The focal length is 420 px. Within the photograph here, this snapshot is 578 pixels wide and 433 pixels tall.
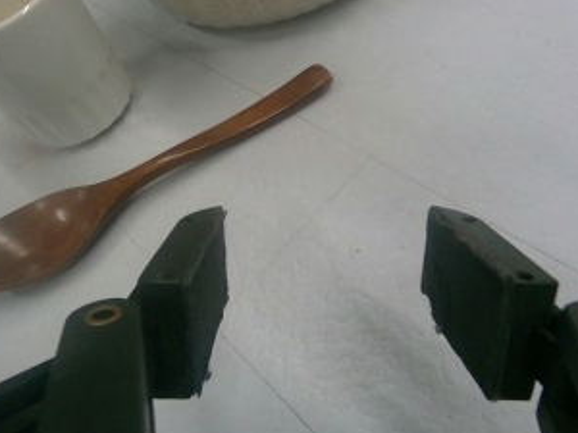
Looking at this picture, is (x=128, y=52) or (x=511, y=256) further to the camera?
(x=128, y=52)

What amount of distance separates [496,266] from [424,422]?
0.236ft

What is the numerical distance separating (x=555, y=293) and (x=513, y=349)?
12 mm

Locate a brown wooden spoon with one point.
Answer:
(120,183)

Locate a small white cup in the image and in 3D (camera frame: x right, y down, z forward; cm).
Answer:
(35, 66), at (-10.7, -6.4, 17.5)

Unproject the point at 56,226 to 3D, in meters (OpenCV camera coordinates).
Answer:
(-0.101, 0.004, 0.181)

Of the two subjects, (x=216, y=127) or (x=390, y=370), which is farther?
(x=216, y=127)

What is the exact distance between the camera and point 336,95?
0.199m

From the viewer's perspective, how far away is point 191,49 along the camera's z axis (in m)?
0.244

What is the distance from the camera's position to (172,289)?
0.228ft

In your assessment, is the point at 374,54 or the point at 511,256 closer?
the point at 511,256

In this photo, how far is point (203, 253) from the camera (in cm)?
8.0

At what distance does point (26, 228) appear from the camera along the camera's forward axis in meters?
0.182

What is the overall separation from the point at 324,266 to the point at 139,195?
95 mm

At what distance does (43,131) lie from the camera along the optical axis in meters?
0.203

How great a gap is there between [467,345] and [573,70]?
0.515 ft

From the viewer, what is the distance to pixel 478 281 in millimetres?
76

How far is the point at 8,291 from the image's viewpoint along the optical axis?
0.179 m

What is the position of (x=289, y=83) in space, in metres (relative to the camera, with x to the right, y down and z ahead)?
(0.000, -0.064, 0.202)
